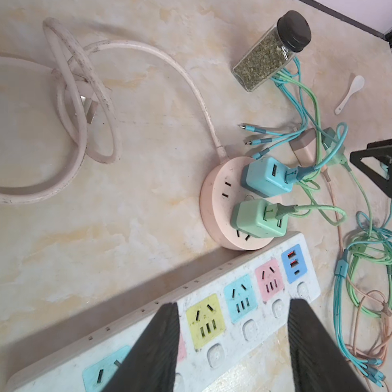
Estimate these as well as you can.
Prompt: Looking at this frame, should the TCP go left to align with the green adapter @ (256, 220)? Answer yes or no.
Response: no

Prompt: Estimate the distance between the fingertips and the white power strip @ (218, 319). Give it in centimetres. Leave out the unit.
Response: 18.7

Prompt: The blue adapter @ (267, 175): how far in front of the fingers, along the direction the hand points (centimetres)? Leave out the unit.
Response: 17.9

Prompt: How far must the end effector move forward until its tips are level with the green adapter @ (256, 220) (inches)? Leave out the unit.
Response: 5.7

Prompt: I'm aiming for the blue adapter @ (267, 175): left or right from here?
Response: right

